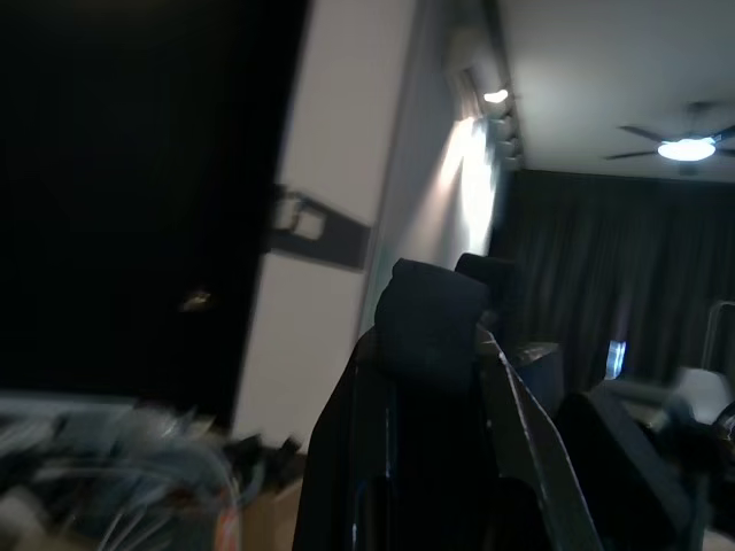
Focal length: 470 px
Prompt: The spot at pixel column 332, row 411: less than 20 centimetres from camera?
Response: yes

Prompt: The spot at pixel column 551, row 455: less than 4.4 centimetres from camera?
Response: no

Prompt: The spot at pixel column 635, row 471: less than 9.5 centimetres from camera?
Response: no

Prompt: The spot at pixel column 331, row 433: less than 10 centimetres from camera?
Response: yes

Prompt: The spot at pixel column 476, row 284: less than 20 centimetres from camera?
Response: yes

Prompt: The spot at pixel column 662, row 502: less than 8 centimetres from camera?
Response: no

